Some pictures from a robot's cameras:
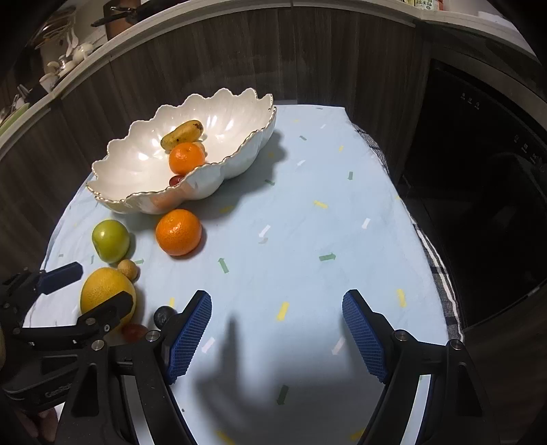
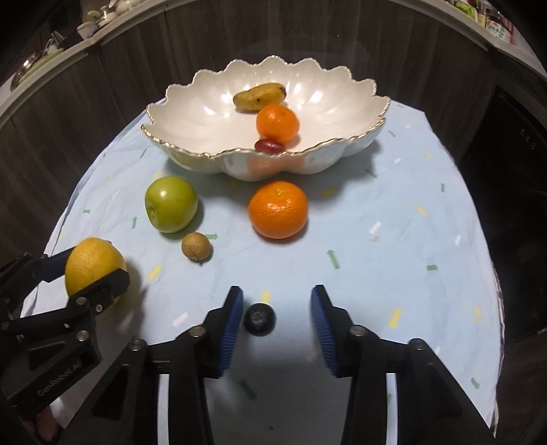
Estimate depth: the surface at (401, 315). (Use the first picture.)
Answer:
Around 13.3cm.
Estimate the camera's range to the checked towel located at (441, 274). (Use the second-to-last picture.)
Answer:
Around 15.2cm.
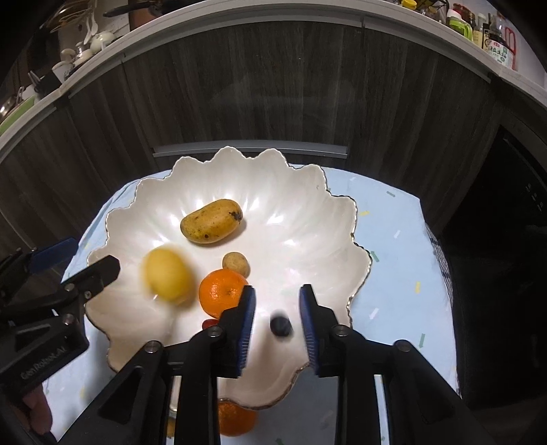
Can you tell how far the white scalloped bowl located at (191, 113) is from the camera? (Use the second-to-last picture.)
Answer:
Around 24.4cm.
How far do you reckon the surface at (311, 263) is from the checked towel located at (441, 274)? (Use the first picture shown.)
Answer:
Around 13.0cm.
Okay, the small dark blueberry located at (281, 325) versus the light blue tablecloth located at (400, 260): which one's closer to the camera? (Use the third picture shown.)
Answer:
The small dark blueberry.
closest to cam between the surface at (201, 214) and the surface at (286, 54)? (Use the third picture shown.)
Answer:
The surface at (201, 214).
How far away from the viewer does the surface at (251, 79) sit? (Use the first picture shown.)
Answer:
Around 47.9cm.
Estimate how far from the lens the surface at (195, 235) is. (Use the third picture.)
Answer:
Around 22.0cm.
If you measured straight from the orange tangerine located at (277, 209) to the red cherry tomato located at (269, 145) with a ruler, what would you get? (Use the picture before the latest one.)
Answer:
Around 8.7cm.
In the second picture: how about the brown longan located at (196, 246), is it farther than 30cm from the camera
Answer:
No.
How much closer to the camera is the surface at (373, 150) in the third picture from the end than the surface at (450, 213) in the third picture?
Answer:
24.9cm.
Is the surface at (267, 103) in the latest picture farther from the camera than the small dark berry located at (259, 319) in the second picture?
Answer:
Yes.
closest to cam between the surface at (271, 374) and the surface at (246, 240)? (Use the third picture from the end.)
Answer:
The surface at (271, 374).
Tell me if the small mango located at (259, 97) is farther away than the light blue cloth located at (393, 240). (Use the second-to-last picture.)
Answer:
Yes.
